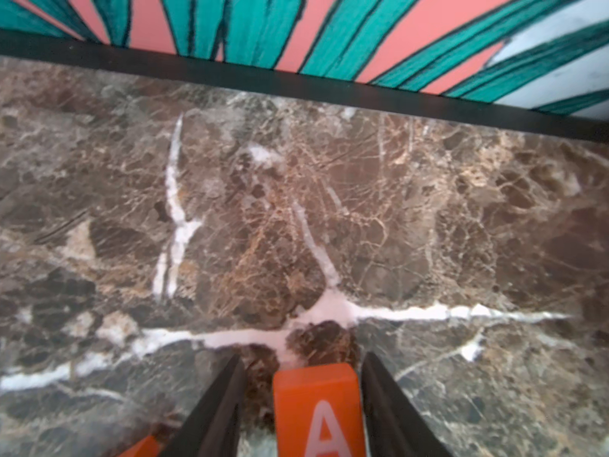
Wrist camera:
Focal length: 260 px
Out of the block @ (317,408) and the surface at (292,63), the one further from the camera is the surface at (292,63).
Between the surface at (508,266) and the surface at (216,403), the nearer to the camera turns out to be the surface at (216,403).
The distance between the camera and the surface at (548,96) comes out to 14 cm.
